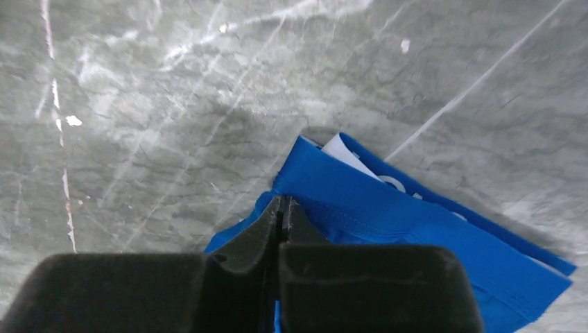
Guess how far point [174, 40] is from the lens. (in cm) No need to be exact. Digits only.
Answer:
14
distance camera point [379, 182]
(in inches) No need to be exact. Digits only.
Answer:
6
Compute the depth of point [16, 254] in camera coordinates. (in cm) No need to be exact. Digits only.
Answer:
24
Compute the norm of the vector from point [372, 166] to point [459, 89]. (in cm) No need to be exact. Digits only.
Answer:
5
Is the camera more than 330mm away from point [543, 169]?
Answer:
Nope
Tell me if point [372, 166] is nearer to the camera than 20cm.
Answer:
Yep
